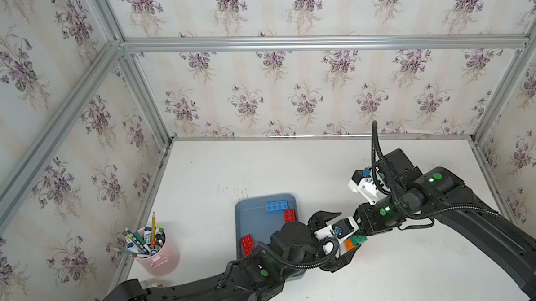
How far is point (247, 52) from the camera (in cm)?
103.5
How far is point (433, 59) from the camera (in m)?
1.059
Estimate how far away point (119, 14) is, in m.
0.913
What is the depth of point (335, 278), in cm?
89.7
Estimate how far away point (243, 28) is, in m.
0.968
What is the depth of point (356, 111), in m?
1.214
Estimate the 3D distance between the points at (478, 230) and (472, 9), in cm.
72.6
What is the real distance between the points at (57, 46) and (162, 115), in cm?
44.2
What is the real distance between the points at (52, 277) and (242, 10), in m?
0.817
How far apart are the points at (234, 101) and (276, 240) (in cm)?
71.0
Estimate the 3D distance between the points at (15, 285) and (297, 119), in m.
0.884
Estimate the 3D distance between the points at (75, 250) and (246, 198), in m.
0.465
